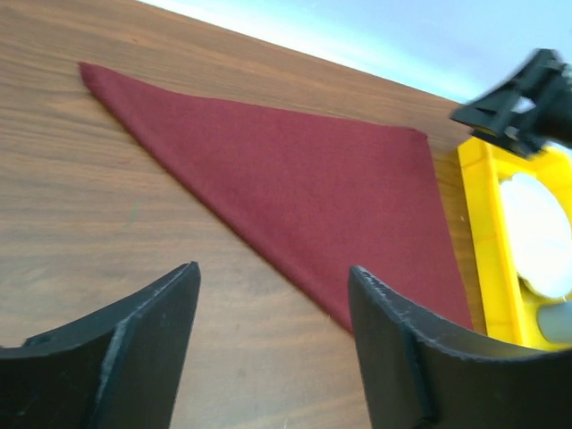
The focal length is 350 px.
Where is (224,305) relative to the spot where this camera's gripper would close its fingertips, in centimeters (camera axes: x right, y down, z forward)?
(-5.9, 6.4, 20.1)

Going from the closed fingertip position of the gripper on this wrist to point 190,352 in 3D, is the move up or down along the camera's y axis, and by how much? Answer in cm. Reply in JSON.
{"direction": "down", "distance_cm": 10.1}

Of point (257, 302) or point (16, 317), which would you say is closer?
point (16, 317)

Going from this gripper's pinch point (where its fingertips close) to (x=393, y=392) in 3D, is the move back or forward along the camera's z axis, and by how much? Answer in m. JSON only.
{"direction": "back", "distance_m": 0.062}

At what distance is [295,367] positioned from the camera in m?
0.36

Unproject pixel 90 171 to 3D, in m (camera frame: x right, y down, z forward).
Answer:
(-0.193, -0.044, 0.331)

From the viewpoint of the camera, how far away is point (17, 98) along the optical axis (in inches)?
12.64

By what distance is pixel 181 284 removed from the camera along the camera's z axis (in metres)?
0.12

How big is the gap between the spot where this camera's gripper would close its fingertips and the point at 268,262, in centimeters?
23.7

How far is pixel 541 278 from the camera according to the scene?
1.772 ft

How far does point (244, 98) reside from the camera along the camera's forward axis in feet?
1.42

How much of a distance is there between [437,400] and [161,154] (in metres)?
0.36

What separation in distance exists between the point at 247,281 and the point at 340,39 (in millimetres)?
397

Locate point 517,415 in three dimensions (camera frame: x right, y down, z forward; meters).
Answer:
(0.030, 0.026, 0.046)

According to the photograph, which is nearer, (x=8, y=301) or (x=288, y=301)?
(x=8, y=301)

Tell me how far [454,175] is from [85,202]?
52.8 centimetres

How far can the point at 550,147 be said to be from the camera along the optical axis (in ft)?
2.06

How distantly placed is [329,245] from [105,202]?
24.7cm

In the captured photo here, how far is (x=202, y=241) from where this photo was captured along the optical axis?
358 millimetres

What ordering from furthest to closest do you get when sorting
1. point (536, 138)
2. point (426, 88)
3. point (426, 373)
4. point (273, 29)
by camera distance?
1. point (426, 88)
2. point (273, 29)
3. point (536, 138)
4. point (426, 373)

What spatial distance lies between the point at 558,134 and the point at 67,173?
20.28 inches

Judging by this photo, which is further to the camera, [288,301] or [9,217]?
[288,301]

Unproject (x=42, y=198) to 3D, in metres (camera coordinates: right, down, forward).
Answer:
(-0.222, -0.017, 0.306)

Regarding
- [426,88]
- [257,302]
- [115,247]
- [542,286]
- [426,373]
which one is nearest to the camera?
[426,373]

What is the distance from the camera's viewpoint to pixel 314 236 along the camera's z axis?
16.49 inches

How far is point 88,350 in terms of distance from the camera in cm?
6.6

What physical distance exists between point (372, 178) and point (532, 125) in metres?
0.20
